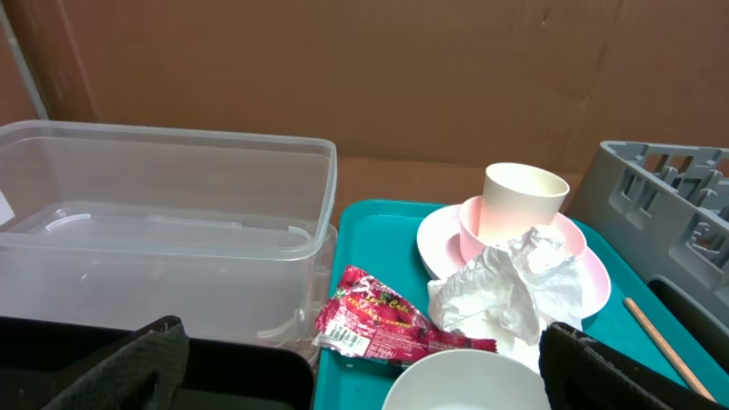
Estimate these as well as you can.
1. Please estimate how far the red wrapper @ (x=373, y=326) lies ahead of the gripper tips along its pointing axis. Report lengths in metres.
0.142 metres from the fingertips.
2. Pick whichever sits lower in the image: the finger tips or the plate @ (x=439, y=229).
In the image, the finger tips appear lower than the plate @ (x=439, y=229).
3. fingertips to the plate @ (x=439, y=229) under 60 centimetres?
Yes
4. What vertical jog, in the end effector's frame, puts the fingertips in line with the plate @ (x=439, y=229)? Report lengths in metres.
In the gripper's own frame, the vertical correction needed to align with the plate @ (x=439, y=229) is 0.133 metres down.
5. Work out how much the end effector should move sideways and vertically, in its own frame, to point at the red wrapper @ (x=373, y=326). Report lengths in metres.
Go 0.006 metres to the right and 0.134 metres down.
